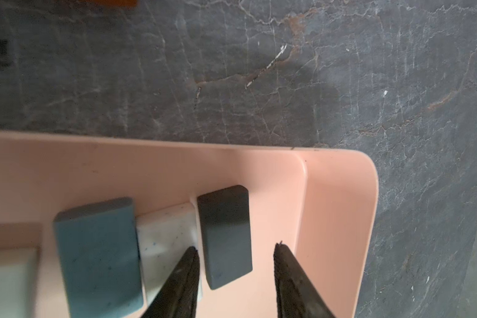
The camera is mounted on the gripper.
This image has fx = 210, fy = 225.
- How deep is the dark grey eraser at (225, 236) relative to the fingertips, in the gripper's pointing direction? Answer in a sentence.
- Projected onto the approach axis, the distance from the fingertips to the dark grey eraser at (225, 236) comes to 0.2in.
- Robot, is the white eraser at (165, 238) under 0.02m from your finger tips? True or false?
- False.
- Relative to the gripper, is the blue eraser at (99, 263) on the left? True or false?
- True.
